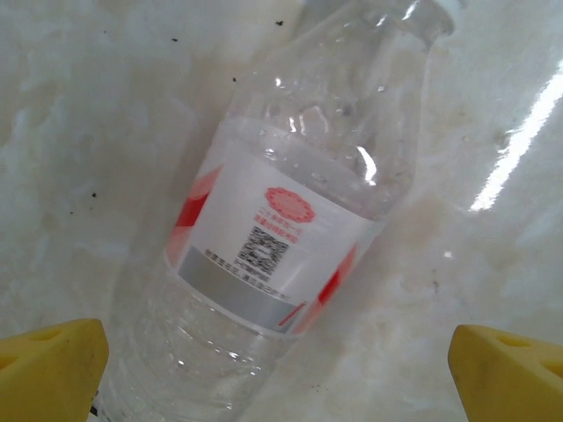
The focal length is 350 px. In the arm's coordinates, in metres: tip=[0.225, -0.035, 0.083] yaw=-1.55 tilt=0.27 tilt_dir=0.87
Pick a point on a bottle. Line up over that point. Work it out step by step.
Bottle: at (305, 170)
Spot straight below the gripper: (286, 315)
Error right in the picture ≈ 0.005 m
Error up in the picture ≈ 0.044 m
Picture right, in the arm's axes = (cos(yaw), sin(yaw)) = (cos(-1.55), sin(-1.55)) = (0.021, -1.000)
Picture up, in the arm's axes = (-sin(yaw), cos(yaw)) = (1.000, 0.021)
Move = error right × picture right + error up × picture up = 0.005 × (0.021, -1.000) + 0.044 × (1.000, 0.021) = (0.044, -0.004) m
Goal = tip + move = (0.225, -0.035) + (0.044, -0.004) = (0.269, -0.039) m
Distance to move = √(0.044² + (-0.004)²) = 0.044 m
Lined up before moving (within 0.02 m)? 0.044 ≥ 0.02, so no
